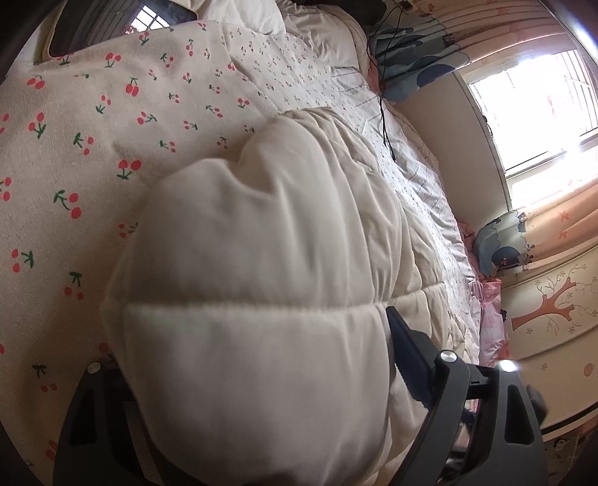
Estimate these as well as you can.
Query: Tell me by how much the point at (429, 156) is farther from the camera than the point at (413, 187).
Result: 19.4 cm
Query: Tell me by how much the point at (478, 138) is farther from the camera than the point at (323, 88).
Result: 36.9 cm
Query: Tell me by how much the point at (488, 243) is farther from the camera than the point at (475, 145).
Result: 19.9 cm
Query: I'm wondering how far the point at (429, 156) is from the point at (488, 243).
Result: 67.0 cm
